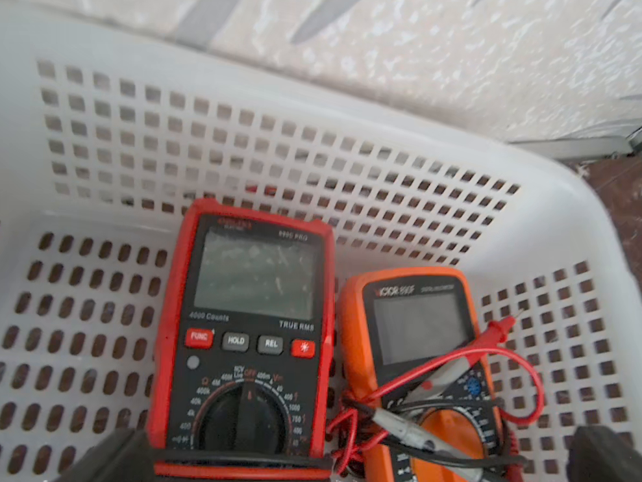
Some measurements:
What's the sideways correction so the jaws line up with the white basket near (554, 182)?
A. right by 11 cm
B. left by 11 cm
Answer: A
